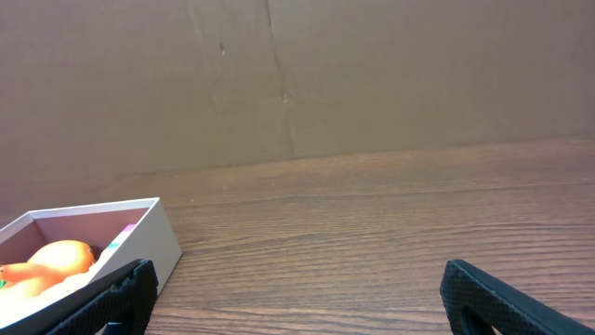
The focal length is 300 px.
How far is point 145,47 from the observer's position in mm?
579

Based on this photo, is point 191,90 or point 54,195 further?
point 54,195

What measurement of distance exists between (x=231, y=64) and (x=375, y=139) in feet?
1.031

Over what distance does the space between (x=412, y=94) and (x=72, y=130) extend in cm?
74.0

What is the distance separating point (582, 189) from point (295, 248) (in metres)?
0.396

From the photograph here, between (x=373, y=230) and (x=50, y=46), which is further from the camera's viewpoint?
(x=50, y=46)

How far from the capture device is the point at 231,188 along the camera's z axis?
571 mm

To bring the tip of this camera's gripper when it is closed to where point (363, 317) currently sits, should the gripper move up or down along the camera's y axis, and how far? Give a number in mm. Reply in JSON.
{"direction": "down", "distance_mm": 109}

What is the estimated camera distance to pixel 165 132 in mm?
657

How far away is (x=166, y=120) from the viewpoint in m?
0.644

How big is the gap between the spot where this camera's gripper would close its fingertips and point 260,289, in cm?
26.6

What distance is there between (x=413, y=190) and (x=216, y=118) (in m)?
0.406

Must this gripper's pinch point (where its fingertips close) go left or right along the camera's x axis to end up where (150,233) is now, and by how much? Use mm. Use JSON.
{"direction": "left", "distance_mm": 168}

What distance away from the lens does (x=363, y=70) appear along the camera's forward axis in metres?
0.548

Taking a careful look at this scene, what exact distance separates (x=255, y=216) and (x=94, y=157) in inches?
19.27

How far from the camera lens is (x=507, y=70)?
518 mm

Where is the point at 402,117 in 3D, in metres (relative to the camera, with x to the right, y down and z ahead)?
(0.206, -0.093, 0.577)

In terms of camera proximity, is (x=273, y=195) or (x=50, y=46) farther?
(x=50, y=46)

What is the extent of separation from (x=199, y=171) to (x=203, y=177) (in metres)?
0.041

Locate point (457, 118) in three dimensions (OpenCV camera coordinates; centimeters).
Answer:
(30.7, -9.0, 56.5)

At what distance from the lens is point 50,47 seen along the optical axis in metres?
0.604

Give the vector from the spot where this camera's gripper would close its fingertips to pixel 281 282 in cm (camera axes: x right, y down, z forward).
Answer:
(-1.5, 9.7, 24.8)

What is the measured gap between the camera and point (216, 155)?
0.668 meters

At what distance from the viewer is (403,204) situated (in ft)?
1.441

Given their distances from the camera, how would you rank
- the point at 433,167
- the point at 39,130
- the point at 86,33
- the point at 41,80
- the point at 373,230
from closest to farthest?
the point at 373,230 → the point at 433,167 → the point at 86,33 → the point at 41,80 → the point at 39,130

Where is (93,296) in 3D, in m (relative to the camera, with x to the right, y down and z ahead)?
(-0.046, 0.030, 0.069)

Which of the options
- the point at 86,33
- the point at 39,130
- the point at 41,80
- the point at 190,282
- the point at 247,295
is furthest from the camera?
the point at 39,130
